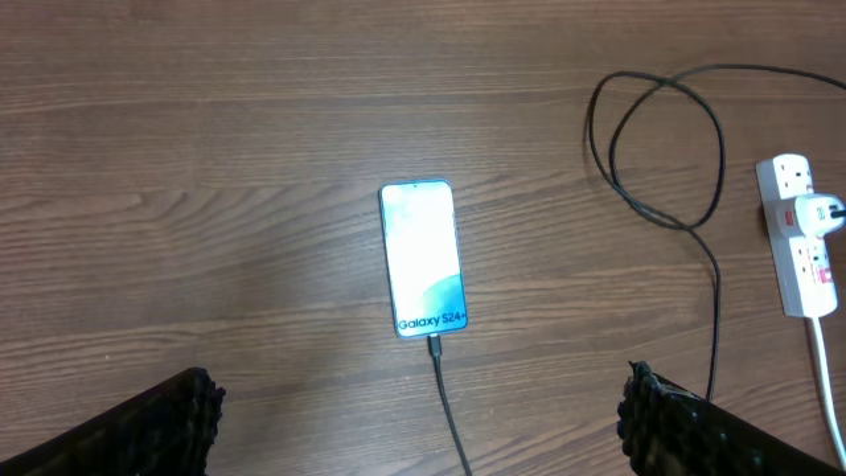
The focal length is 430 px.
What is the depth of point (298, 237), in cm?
42.5
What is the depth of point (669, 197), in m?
0.53
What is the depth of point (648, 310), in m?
0.51
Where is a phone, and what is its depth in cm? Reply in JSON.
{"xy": [418, 212], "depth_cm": 44.7}
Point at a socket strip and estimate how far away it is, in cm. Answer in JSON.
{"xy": [800, 255], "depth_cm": 53.4}
